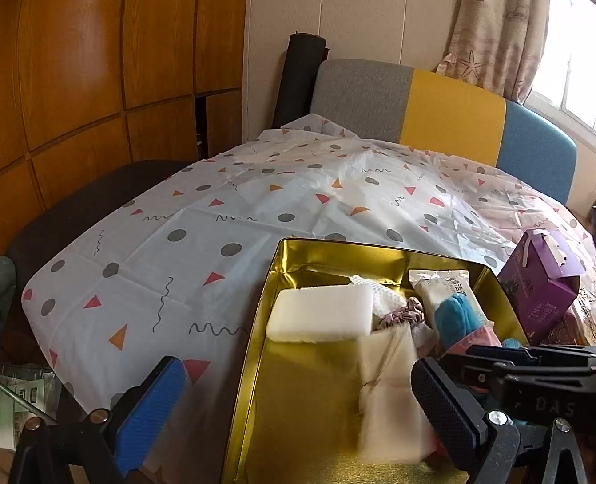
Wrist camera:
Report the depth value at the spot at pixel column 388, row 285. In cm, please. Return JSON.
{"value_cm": 32.3}

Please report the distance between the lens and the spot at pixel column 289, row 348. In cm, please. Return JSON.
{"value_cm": 24.5}

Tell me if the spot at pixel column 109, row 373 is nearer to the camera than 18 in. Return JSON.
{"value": true}

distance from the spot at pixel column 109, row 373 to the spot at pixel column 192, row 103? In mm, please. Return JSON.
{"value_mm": 1170}

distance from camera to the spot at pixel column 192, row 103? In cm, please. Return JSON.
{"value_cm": 104.8}

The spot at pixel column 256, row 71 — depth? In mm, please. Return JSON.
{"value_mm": 1266}

